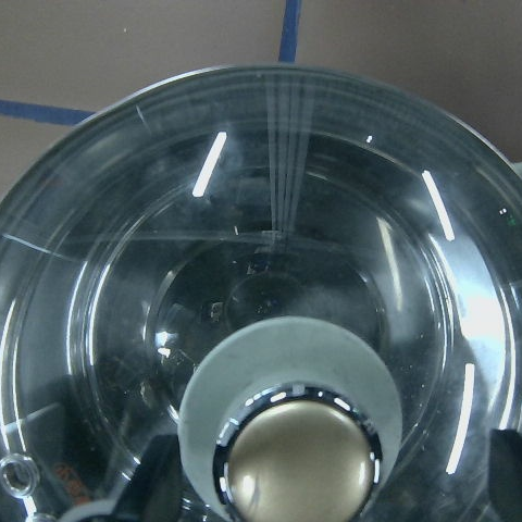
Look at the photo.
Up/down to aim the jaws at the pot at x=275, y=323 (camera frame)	Up
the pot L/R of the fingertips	Left
